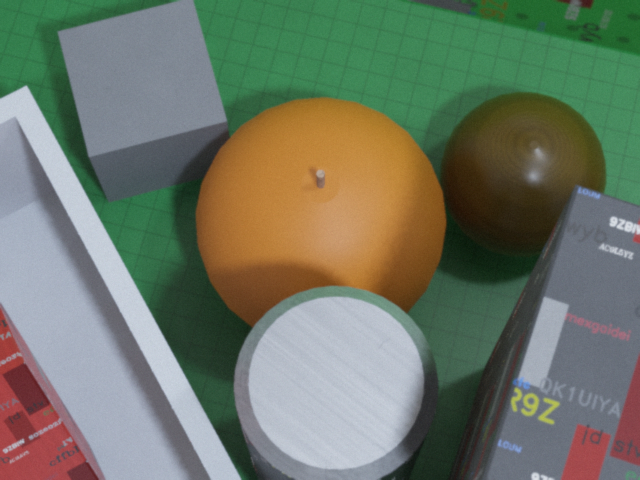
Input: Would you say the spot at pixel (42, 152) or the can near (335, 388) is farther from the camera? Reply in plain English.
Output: I'd go with the spot at pixel (42, 152).
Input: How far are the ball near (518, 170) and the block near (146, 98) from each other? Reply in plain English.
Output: I get 126 millimeters.
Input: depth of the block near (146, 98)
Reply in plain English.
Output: It's 491 millimeters away.
